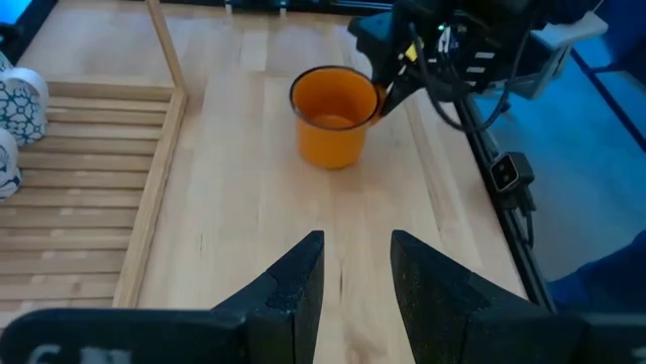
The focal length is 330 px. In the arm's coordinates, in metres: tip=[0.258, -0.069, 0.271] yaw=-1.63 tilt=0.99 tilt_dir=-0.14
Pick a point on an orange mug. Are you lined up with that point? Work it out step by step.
Orange mug: pixel (333, 116)
Going straight down, the gripper lands: below the image
Error right in the image ≈ 0.029 m
Error up in the image ≈ 0.321 m
Image right, in the arm's axes = (cos(yaw), sin(yaw)) = (cos(-1.63), sin(-1.63)) = (-0.059, -0.998)
Image up, in the arm's axes = (-sin(yaw), cos(yaw)) = (0.998, -0.059)
Move = error right × image right + error up × image up = 0.029 × (-0.059, -0.998) + 0.321 × (0.998, -0.059) = (0.319, -0.048) m
Target = tip + move = (0.258, -0.069) + (0.319, -0.048) = (0.577, -0.117) m
Distance to move = √(0.319² + (-0.048)²) = 0.323 m
Lined up (within 0.02 m)? 0.323 ≥ 0.02, so no
